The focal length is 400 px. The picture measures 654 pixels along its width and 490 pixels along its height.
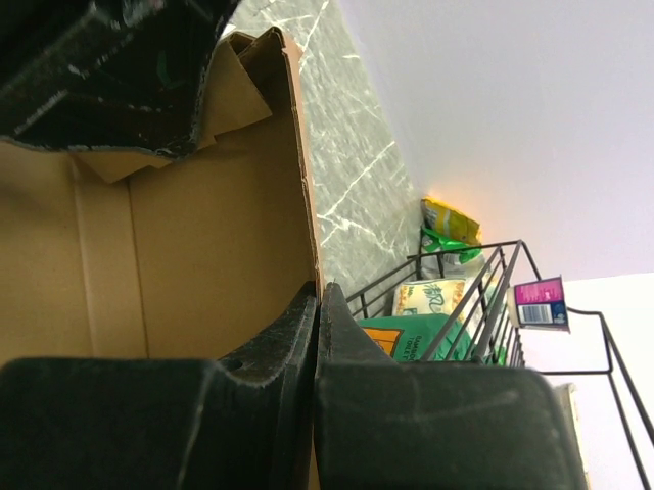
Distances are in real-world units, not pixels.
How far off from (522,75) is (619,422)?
1.679 feet

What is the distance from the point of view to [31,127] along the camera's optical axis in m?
0.11

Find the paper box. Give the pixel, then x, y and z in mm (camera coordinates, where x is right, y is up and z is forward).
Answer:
(203, 225), at (-60, 8, 185)

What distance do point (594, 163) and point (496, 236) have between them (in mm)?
207

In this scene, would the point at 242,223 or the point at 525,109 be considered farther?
the point at 525,109

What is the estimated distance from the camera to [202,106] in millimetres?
153

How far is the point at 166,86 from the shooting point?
0.410 feet

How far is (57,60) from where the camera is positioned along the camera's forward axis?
91 millimetres

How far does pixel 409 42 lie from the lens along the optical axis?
1.920ft

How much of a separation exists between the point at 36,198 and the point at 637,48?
65.9cm

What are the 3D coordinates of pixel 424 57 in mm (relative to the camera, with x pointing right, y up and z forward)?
(134, 275, 594)

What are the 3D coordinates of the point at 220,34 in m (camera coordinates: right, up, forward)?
(-0.032, 0.058, 0.112)

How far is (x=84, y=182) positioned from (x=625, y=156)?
0.70m

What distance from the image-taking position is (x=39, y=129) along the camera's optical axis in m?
0.11

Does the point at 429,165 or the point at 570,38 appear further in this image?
the point at 429,165

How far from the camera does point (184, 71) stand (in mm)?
123

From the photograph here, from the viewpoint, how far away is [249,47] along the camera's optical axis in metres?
0.14

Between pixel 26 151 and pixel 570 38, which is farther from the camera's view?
pixel 570 38
